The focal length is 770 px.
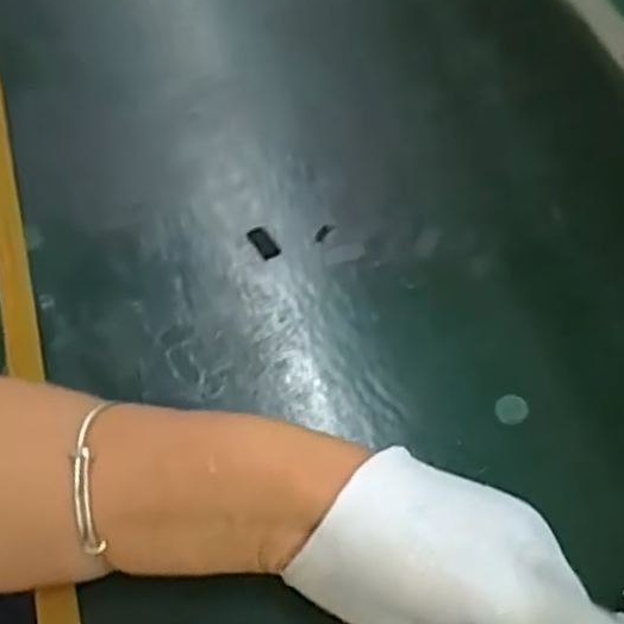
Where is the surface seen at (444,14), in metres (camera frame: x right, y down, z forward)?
(0.094, -0.207, 0.550)

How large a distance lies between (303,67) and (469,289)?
0.206 meters

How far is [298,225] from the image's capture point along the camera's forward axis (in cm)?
45.3

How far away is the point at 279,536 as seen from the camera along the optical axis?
0.280 meters

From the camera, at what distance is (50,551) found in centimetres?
31.1

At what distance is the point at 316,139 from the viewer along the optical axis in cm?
49.1

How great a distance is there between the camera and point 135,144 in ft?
1.633

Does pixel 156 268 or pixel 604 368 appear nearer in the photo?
pixel 604 368

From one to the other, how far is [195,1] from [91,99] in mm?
116

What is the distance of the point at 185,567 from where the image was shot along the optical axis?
0.303m

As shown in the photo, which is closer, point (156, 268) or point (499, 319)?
point (499, 319)

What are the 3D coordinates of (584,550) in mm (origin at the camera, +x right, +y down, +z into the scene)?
(120, 105, 322)

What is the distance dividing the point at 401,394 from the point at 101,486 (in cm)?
14.9

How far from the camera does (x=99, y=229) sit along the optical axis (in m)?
0.459

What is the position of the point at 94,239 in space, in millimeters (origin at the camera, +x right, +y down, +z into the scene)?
(-119, -39, 453)

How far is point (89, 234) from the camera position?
0.458 m

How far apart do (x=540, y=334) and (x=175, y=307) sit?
0.192m

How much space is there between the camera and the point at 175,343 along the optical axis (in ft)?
1.331

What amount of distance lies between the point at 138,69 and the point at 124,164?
0.090 metres

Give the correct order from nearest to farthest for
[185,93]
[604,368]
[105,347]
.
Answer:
[604,368] → [105,347] → [185,93]

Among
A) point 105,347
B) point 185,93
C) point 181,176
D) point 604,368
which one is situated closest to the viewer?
point 604,368

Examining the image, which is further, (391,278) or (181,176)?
(181,176)

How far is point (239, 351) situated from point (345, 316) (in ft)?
0.190
